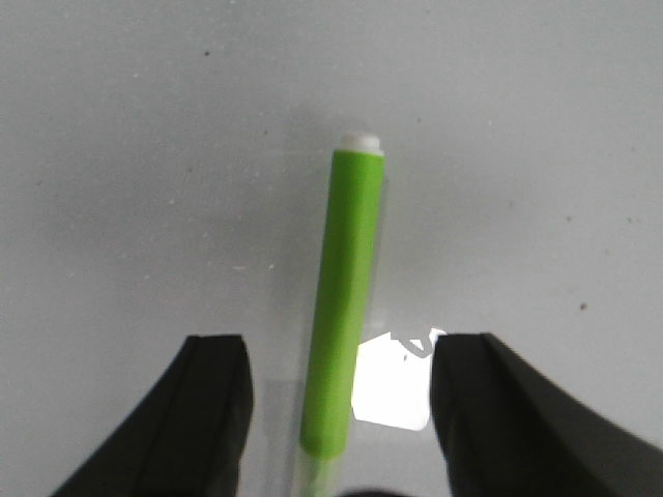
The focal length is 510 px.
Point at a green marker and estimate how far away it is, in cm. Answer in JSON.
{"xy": [357, 165], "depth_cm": 15.4}
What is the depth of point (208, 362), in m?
0.100
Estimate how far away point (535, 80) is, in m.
0.165
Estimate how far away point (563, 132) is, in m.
0.167
